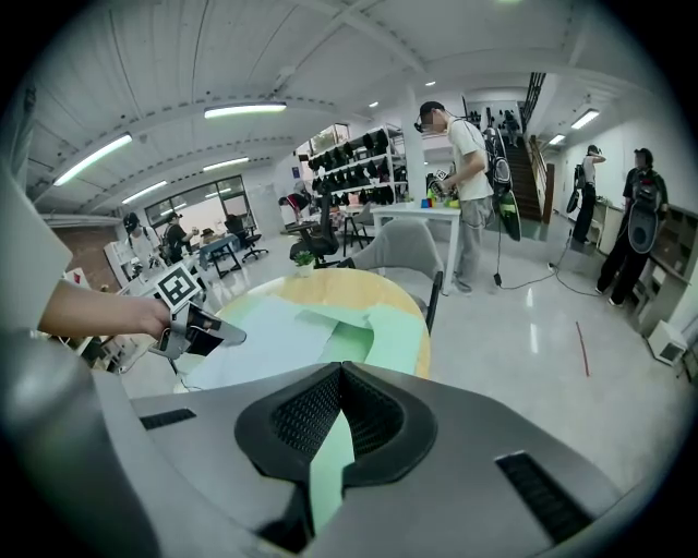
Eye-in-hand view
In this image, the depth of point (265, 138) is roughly 10.3 ft.
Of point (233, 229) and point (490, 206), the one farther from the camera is point (233, 229).
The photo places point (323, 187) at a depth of 5.6 ft.
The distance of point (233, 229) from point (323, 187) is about 10.3 ft.
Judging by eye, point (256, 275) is 8.8 ft from the camera.
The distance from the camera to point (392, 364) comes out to 0.7 ft.
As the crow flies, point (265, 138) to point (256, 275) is 11.5 ft.
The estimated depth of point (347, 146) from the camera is 7.5 ft.
